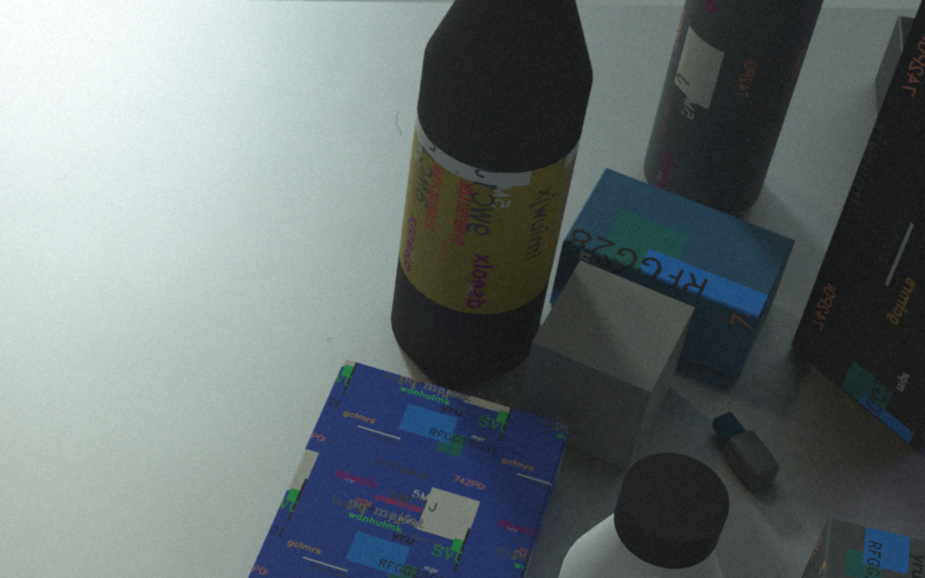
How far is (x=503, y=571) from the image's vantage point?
0.63 meters

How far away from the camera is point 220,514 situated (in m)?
0.67

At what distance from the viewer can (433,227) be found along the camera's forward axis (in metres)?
0.67

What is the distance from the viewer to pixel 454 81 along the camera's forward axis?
2.048ft

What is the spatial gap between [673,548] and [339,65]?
0.40 meters

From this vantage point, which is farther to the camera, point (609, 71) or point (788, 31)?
point (609, 71)

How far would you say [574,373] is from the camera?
0.68 m

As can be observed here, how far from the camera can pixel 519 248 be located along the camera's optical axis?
0.67m

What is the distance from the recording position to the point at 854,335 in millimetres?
724

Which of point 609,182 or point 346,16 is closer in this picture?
point 609,182

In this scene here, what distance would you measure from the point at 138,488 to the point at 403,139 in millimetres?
218

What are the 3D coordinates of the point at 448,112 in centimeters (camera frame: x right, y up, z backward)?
(-0.5, 6.1, -63.1)

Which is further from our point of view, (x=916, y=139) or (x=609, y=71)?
(x=609, y=71)

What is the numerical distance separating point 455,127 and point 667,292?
0.449 feet

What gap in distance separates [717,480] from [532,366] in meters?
0.19

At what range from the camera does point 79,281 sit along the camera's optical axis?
737mm

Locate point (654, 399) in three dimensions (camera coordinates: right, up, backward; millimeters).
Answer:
(72, -42, -693)
